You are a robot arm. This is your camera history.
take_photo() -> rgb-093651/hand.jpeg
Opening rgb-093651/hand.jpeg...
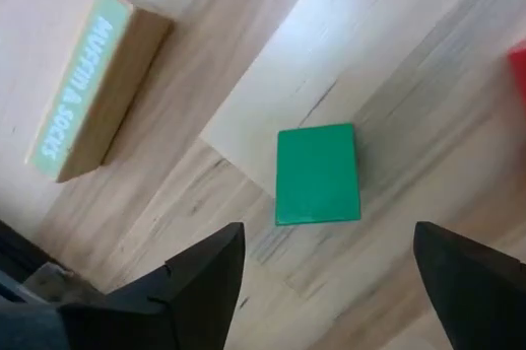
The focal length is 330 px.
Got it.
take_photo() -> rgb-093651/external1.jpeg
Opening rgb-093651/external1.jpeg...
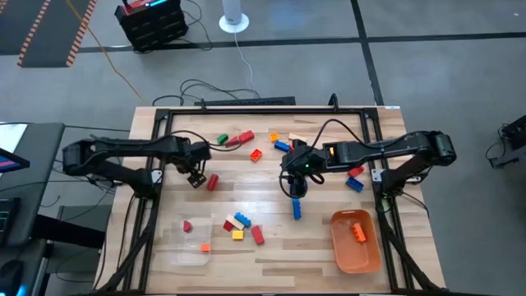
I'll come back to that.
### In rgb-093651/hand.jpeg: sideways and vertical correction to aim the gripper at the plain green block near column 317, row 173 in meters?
left by 0.003; up by 0.016

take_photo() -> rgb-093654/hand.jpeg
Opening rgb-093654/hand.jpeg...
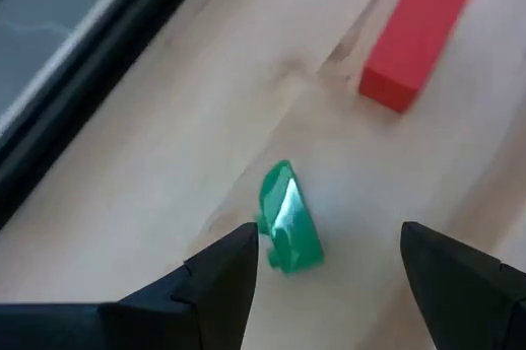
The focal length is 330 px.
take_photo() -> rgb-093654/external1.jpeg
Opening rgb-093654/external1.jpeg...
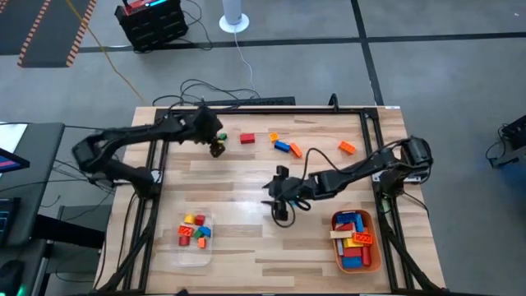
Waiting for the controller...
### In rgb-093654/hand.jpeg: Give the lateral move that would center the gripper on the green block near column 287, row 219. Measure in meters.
left by 0.015

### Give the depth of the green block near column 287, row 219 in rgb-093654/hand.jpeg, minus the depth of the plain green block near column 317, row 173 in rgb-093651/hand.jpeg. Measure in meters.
0.022

